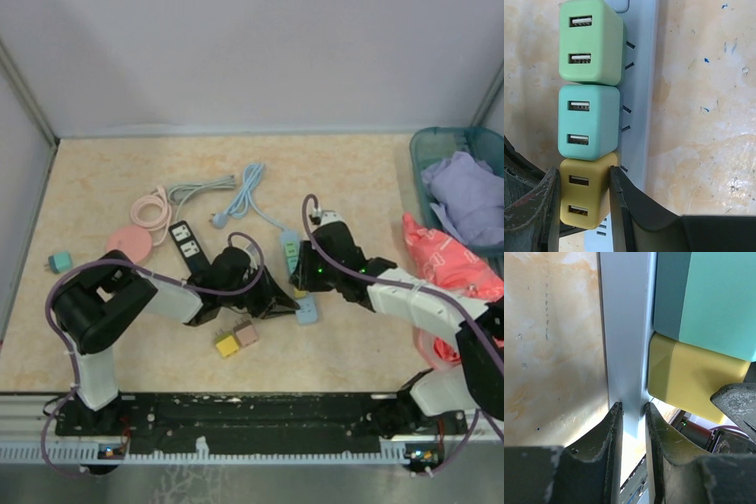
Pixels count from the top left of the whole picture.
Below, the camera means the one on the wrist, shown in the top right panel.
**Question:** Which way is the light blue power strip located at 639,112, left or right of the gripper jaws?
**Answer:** It's right for the light blue power strip located at 639,112.

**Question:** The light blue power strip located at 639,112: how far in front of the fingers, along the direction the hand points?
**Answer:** 3.6 cm more.

